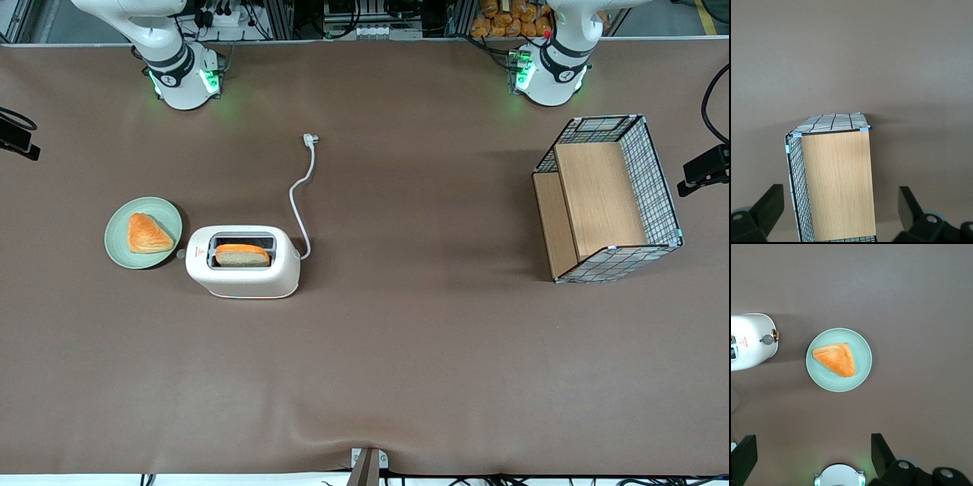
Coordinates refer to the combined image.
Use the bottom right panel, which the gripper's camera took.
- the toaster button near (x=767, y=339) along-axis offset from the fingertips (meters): 0.313
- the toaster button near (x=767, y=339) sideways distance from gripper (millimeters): left 134
